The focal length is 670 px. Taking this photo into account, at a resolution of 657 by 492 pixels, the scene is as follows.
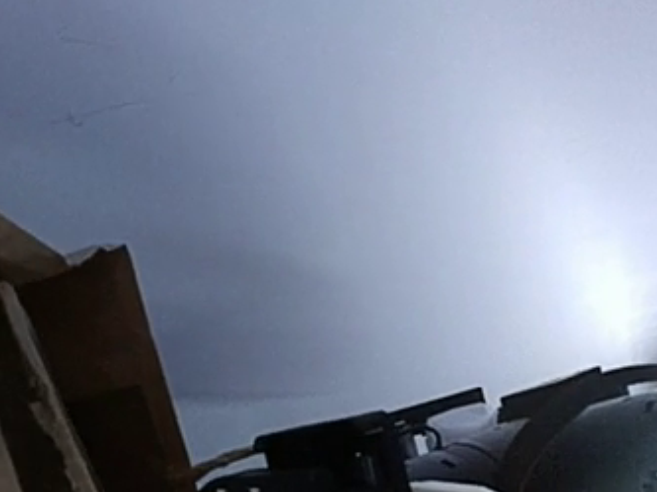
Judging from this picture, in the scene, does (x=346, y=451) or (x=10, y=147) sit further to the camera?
(x=10, y=147)

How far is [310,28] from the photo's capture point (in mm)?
614

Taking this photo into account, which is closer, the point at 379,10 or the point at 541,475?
the point at 541,475

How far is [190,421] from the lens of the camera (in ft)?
2.370

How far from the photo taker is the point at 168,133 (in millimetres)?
630

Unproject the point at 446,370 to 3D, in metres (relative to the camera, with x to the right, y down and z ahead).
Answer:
(0.134, 0.137, 0.733)

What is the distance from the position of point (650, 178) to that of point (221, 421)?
555mm

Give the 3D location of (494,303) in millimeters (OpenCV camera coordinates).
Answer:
(182, 60, 715)

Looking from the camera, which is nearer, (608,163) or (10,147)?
(10,147)

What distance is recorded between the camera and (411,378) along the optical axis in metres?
0.733

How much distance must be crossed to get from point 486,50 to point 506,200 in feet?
0.510

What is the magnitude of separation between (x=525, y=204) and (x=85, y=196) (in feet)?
1.485

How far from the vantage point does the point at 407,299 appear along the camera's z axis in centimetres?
70.5

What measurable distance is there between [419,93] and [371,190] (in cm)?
10.8

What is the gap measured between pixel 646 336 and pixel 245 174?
507 millimetres

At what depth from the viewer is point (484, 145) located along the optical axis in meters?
0.663

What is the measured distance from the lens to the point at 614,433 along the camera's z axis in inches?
7.77

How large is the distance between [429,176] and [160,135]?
0.880 ft

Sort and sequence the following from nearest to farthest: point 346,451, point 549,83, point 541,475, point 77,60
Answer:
point 346,451
point 541,475
point 77,60
point 549,83

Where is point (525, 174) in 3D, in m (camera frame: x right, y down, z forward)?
(0.206, -0.076, 0.675)

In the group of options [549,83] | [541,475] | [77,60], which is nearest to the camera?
[541,475]

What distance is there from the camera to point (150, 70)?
0.611m

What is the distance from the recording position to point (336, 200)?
66.6 cm
